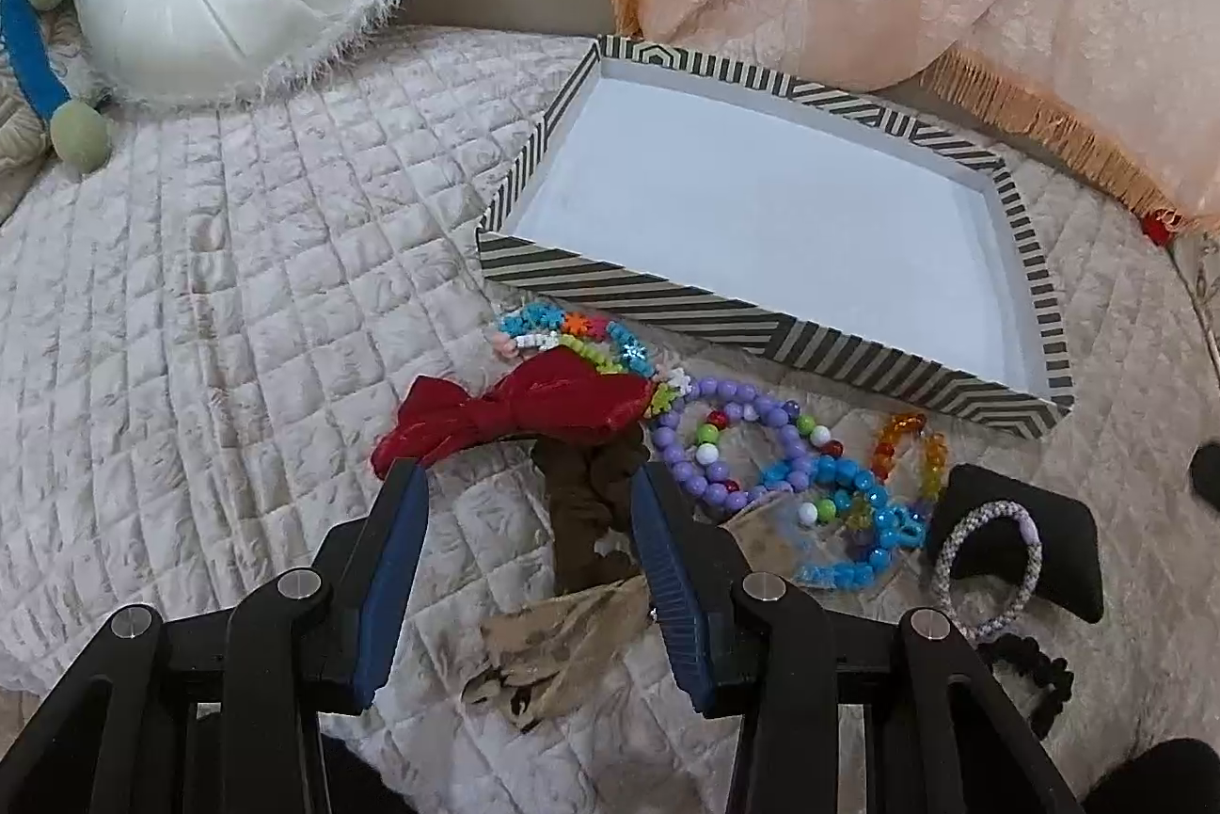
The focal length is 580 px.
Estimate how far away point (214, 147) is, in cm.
39.3
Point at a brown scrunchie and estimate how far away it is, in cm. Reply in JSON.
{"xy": [583, 482], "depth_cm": 21.4}
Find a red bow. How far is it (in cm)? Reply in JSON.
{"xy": [558, 392], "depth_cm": 22.0}
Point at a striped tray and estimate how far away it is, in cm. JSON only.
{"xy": [1006, 401], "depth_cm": 21.2}
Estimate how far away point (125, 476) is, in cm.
23.5
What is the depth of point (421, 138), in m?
0.381
